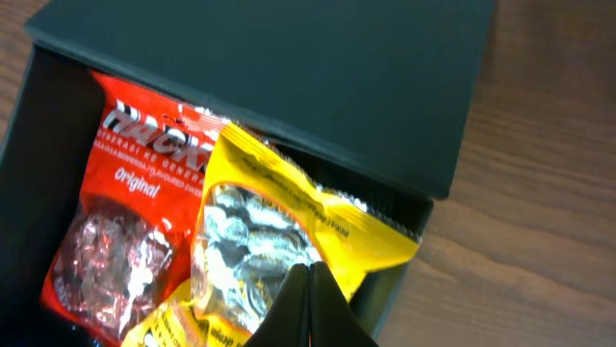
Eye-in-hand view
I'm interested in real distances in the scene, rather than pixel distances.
straight-line distance point [298, 319] to point [509, 231]: 7 inches
straight-line distance point [547, 275] to point [275, 293]: 7 inches
straight-line distance point [188, 76] to point [150, 92]: 2 inches
larger camera distance point [150, 92] or point [188, 76]: point [150, 92]
point [547, 275] depth estimate: 8 inches
